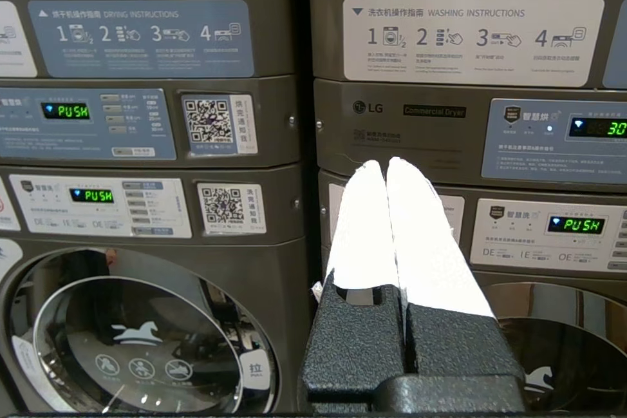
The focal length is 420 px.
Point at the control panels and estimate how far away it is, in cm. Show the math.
Position in the image: (613, 141)
Edge pixels: (612, 184), (613, 101)
Span in pixels = √((613 - 612)² + (184 - 101)²) = 83 px
True span ≈ 10.6 cm
Distance from the camera = focal length · true span / span in pixels = 420 · 10.6 / 83 = 53.6 cm
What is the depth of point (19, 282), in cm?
75.4
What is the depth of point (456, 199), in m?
0.57
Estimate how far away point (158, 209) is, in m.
0.65
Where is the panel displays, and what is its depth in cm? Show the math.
Position in the image: (65, 110)
Edge pixels: (42, 111), (88, 111)
Span in pixels = 88 - 42 = 46 px
True span ≈ 6.8 cm
Distance from the camera = focal length · true span / span in pixels = 420 · 6.8 / 46 = 62.1 cm
